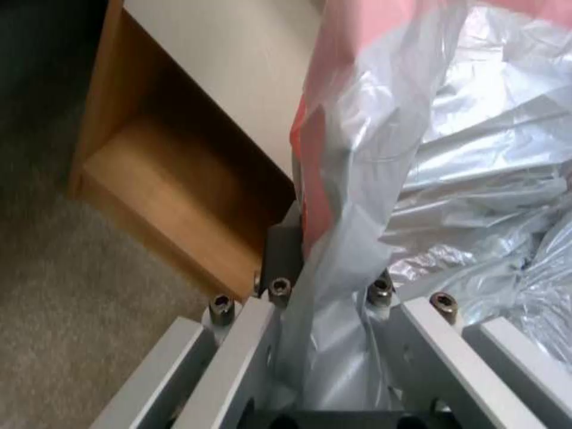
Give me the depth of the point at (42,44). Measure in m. roughly 0.464 meters
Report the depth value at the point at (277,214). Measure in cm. roughly 63.4 centimeters
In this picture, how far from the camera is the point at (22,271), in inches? roughly 15.2 inches
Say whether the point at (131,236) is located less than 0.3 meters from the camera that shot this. no
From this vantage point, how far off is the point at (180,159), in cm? roughly 52.7 centimeters
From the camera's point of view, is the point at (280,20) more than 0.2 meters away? yes
